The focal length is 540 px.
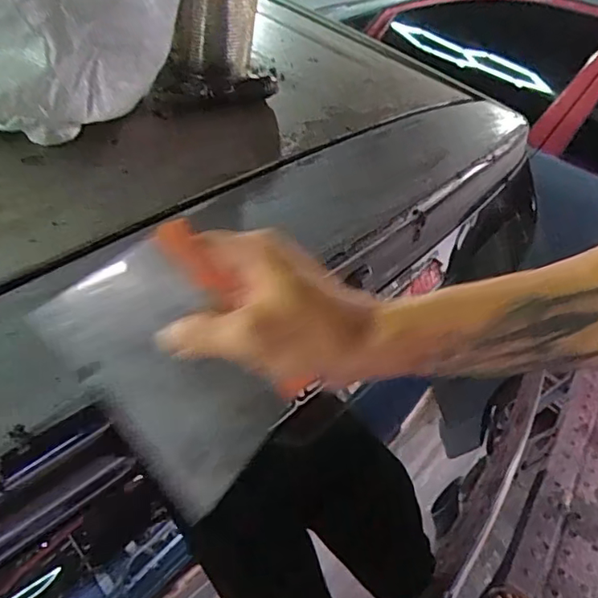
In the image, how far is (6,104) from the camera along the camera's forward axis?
0.423m

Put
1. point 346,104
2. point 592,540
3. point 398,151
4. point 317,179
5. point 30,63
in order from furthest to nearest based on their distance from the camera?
1. point 592,540
2. point 346,104
3. point 398,151
4. point 317,179
5. point 30,63

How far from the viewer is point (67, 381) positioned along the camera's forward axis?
0.307 metres

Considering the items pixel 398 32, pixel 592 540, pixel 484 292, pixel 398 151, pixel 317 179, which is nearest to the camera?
pixel 484 292

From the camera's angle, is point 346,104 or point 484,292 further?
point 346,104

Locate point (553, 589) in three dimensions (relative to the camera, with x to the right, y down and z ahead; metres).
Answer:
(0.511, 0.583, 1.084)

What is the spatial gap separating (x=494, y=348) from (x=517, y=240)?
1.582 metres

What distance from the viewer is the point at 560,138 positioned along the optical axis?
209.0cm

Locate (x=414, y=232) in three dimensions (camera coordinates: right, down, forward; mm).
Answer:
(109, -63, 510)

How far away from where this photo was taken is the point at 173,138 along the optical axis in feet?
1.654

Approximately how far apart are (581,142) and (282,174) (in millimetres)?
2329

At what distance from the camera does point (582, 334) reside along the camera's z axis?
0.278 m

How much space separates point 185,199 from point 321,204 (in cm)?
11.8

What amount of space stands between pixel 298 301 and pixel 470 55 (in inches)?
108.07

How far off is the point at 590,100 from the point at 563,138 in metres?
0.167

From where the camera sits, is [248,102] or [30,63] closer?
[30,63]

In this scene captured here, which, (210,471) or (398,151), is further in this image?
(398,151)

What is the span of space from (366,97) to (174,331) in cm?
48.9

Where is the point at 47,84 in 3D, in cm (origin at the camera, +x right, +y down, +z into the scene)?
(-19.8, -16.8, 42.4)

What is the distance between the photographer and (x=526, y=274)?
299mm

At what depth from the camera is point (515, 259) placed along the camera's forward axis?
1747 mm

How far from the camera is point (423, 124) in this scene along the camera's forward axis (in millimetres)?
641

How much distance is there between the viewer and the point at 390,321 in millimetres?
276
